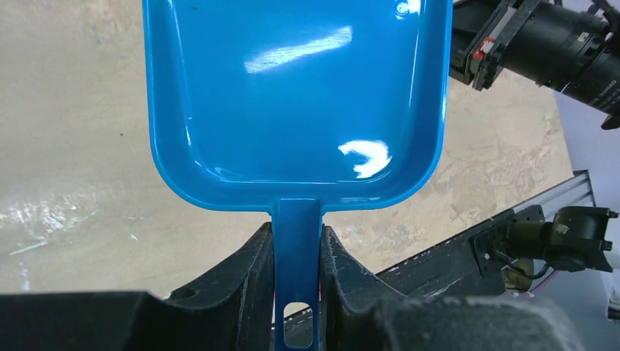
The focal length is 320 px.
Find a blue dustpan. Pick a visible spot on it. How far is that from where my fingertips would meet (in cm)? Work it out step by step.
Where the fingertips would meet: pixel (297, 230), depth ~ 14.8 cm
Blue dustpan: pixel (297, 84), depth ~ 13.6 cm
Ahead = object depth - fingertip depth = 13.6 - 14.8 = -1.2 cm
Right of the fingertips ~ 0.1 cm
Down from the fingertips ~ -6.5 cm
Straight-line distance = sqrt(ahead**2 + right**2 + down**2) = sqrt((-1.2)**2 + 0.1**2 + (-6.5)**2) = 6.6 cm
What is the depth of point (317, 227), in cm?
12.7
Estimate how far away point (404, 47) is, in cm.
13.5
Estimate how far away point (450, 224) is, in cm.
50.2
